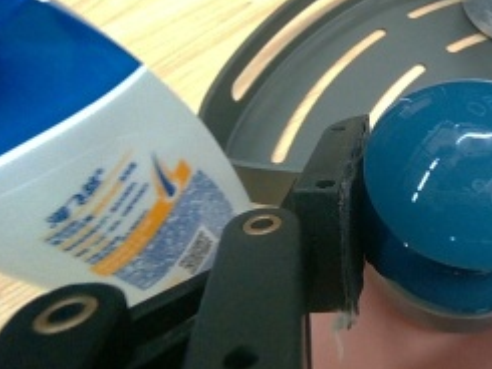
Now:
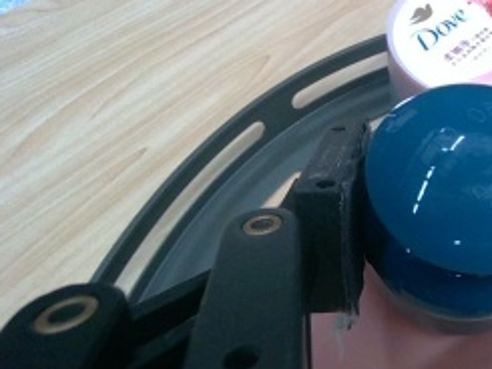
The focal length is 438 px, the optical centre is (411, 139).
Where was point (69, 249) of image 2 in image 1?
[192, 65]
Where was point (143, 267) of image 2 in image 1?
[254, 78]
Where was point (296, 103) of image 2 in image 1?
out of view
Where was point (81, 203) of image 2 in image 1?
[200, 35]
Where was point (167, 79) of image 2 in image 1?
out of view
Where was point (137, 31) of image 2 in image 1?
out of view
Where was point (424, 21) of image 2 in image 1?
out of view
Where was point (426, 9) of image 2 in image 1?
out of view
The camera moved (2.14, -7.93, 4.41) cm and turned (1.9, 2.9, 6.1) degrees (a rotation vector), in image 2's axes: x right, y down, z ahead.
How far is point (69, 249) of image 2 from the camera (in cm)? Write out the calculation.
Same point in image 1: (192, 65)
Lens distortion: too large to triangulate
Depth by eye ≈ 22.4 cm
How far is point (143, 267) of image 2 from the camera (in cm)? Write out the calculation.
Same point in image 1: (254, 78)
Lens distortion: small
With the camera's turn undone = (254, 78) rotated by (-1.9, -2.9, -6.1) degrees = (224, 110)
Disparity in y = 110 - 267 = -157 px
Pixels from centre = 110 - 139 = -29 px
Depth = (focal length · move down - pixels from centre · move ahead) / disparity = (438 · (-7.93) - (-29) · 4.41) / (-157) = (-3473.34 - (-127.89)) / (-157) = -3345.45 / (-157) = 21.3 cm
